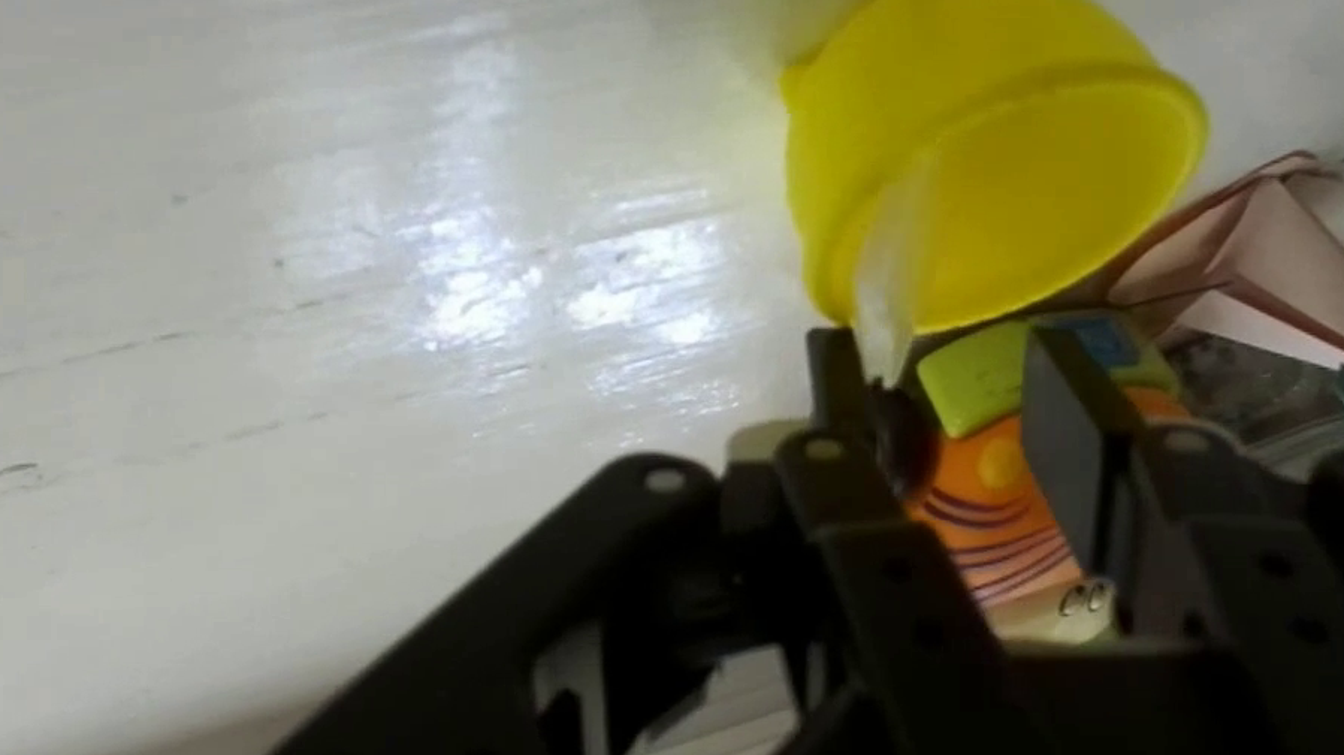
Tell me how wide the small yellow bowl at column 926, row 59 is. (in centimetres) 5.2 cm
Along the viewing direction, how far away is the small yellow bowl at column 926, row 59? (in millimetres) 135 mm
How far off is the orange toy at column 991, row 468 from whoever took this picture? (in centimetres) 24.9 cm
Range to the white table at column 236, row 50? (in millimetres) 127 mm
